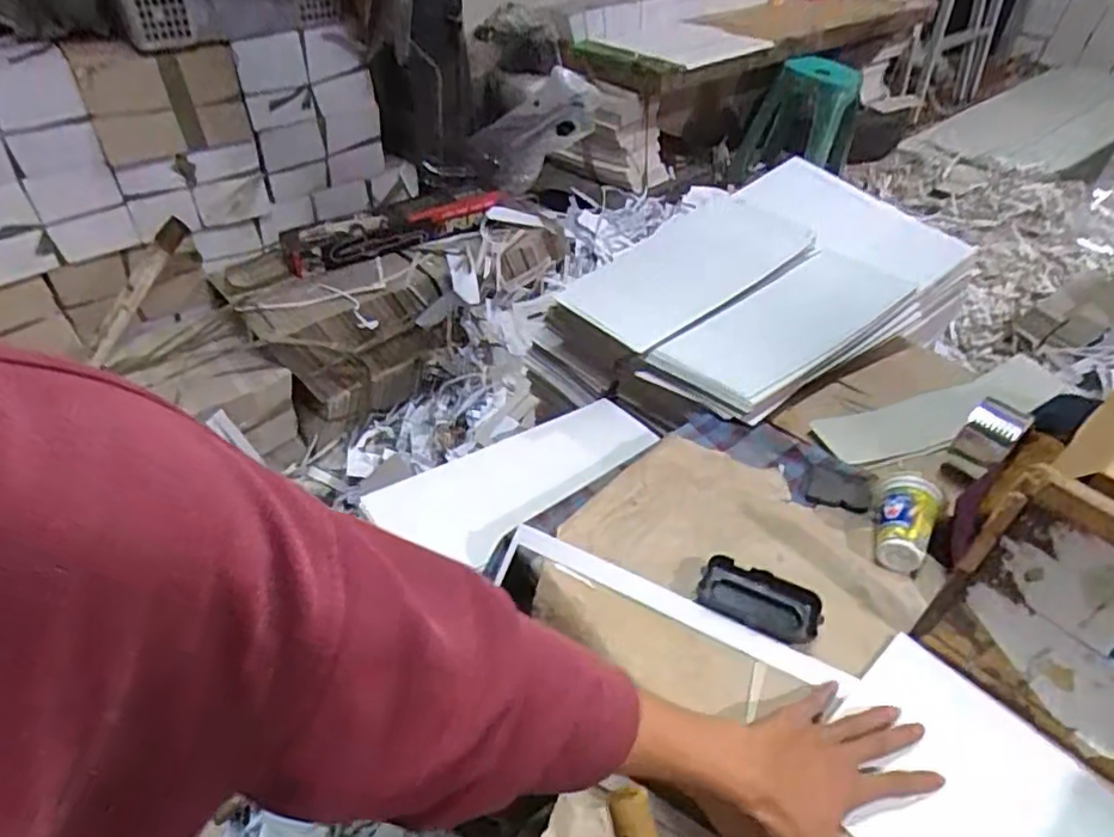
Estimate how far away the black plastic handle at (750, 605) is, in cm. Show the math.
Opposite edges: (701, 574), (819, 626)
True size ~ 12.0 cm
Size in the image = sqrt((819 - 701)**2 + (626 - 574)**2) = 129 px
Focal length ~ 700 px
Distance from the camera = focal length * true size / size in the image = 700 * 12.0 / 129 = 65.1 cm
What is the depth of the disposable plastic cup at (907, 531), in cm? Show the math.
Opposite edges: (907, 474), (907, 575)
True size ~ 10.2 cm
Size in the image = 575 - 474 = 101 px
Distance from the camera = focal length * true size / size in the image = 700 * 10.2 / 101 = 70.7 cm
